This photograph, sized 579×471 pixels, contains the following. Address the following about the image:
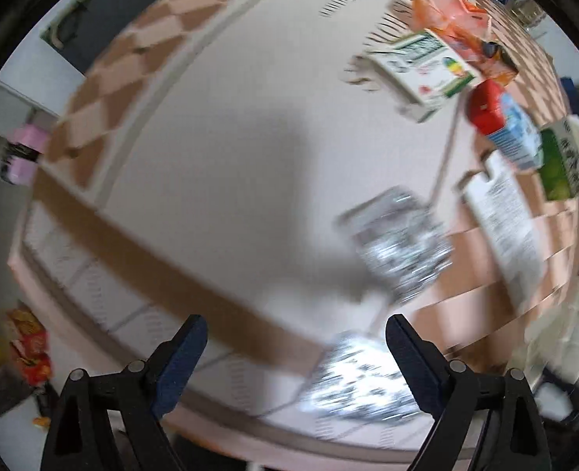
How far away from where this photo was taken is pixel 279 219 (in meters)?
0.134

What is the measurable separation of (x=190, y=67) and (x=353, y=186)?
5.86 inches

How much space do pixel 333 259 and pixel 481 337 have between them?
0.490 ft

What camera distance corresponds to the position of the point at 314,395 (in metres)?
0.131

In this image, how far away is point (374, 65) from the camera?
140 millimetres

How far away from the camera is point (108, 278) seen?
0.130 metres

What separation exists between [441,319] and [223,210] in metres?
0.161

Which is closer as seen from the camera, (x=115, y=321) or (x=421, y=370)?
(x=421, y=370)

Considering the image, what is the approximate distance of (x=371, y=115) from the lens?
13.8cm

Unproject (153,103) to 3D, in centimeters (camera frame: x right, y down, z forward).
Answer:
(-9.9, -9.7, 13.5)

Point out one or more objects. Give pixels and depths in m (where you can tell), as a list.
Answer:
- silver blister pack (356,381): 0.133 m
- orange bag (453,19)
- red-capped blue carton (503,120)
- white mat (254,139): 0.136 m
- green carton (565,162)

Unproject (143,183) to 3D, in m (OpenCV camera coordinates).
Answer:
(-0.095, -0.035, 0.133)

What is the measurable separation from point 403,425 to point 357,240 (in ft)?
0.520

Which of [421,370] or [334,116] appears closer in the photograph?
[421,370]

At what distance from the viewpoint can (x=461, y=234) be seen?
13.7 centimetres

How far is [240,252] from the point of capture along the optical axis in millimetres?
133

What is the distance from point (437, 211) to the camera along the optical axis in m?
0.137
